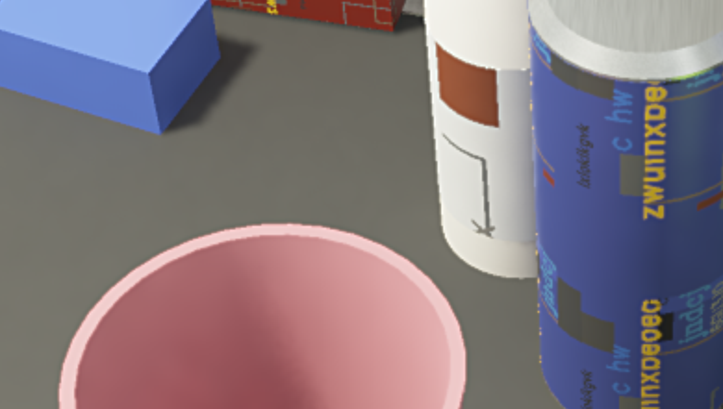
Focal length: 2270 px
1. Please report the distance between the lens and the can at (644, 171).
Roughly 50.7 centimeters.
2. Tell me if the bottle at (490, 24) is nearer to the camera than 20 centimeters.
Nope.
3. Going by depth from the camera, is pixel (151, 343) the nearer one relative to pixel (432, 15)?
Yep.
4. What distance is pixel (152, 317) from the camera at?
Roughly 49.1 centimeters.
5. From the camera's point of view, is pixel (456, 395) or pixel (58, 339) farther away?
Pixel (58, 339).
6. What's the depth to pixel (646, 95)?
Roughly 49.0 centimeters.
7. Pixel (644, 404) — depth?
Roughly 56.8 centimeters.
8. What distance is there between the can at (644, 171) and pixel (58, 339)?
Roughly 19.1 centimeters.
